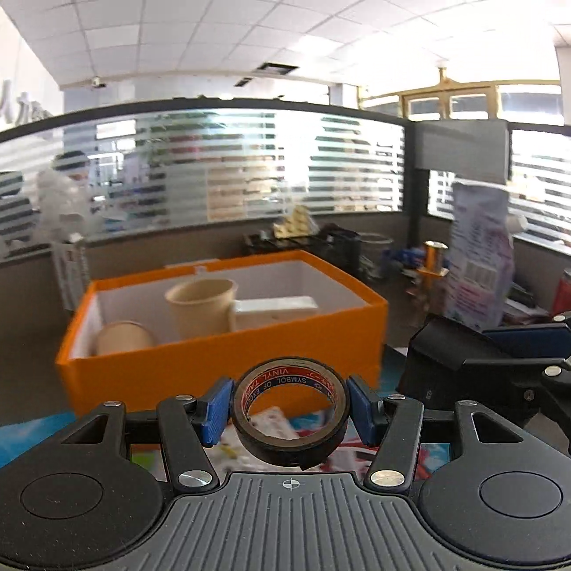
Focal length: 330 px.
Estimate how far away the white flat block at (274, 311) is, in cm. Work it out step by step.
Real size ≈ 8.1 cm
Edges: (234, 315), (318, 308)
Size in pixels = √((318 - 234)² + (315 - 308)²) = 84 px
Depth = focal length · real size / size in pixels = 330 · 8.1 / 84 = 31.8 cm
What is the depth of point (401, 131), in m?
0.626
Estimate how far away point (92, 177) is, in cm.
41.6
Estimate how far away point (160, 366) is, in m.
0.222
